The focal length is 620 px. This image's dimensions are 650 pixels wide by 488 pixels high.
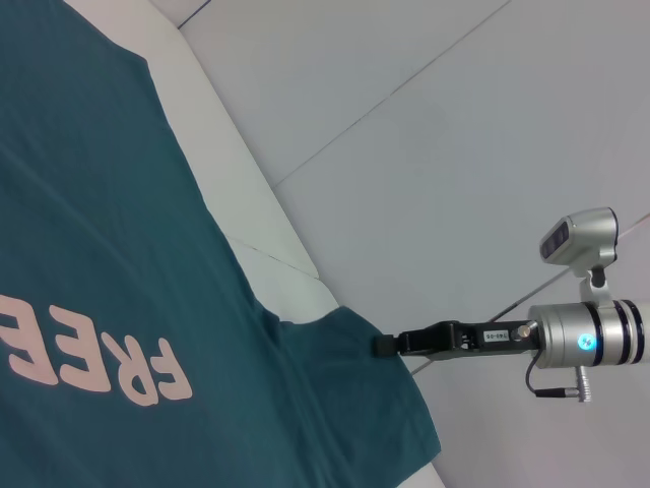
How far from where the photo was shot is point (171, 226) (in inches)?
22.20

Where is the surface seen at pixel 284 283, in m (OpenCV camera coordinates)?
(-0.042, 0.044, 0.773)

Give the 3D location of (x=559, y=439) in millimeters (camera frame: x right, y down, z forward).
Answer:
(309, 246, 804)

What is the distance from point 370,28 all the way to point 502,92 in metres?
0.25

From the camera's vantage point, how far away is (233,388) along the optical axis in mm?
478

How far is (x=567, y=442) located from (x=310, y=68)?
2.262ft

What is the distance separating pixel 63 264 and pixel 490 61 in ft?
2.42

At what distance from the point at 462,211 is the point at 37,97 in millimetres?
598

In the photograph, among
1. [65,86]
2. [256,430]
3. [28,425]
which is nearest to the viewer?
[28,425]

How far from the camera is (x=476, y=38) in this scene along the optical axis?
940mm

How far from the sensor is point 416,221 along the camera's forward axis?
0.93 meters

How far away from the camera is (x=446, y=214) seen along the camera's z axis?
0.91 metres

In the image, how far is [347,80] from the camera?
101.4cm

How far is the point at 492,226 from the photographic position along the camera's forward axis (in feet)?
2.89

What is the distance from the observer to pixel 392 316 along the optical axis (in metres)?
0.92

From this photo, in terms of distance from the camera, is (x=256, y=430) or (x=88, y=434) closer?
(x=88, y=434)

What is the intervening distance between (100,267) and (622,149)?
2.300ft

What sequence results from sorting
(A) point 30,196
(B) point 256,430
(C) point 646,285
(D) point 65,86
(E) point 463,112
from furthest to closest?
(E) point 463,112 > (C) point 646,285 > (D) point 65,86 > (B) point 256,430 > (A) point 30,196

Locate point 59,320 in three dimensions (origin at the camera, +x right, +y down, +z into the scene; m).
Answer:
(-0.145, 0.041, 0.350)

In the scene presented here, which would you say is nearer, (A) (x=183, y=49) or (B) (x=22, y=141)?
(B) (x=22, y=141)

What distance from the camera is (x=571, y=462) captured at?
795mm

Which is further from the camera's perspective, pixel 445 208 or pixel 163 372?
pixel 445 208

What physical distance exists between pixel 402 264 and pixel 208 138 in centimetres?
33.7
